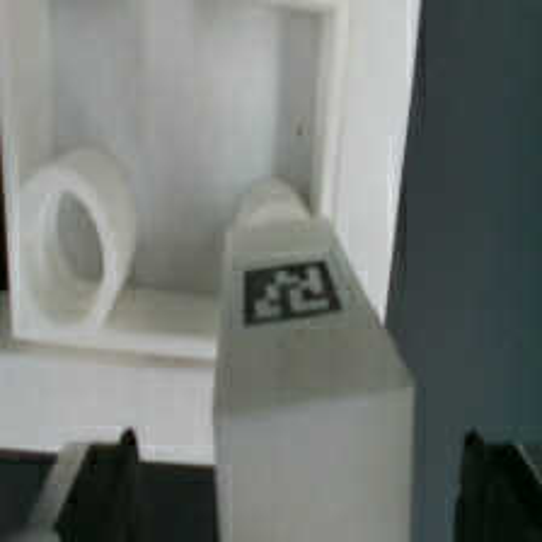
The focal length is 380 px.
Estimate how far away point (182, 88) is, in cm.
13.9
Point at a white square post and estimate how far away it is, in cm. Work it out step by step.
Position in the image: (303, 364)
Edge pixels: (216, 381), (410, 381)
Size in pixels = 410 - 216 = 194 px
Real size ≈ 3.1 cm
Distance = focal length · real size / size in pixels = 380 · 3.1 / 194 = 6.1 cm
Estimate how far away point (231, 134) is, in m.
0.143
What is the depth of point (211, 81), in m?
0.140
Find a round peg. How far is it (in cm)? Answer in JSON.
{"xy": [85, 238], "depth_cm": 14.3}
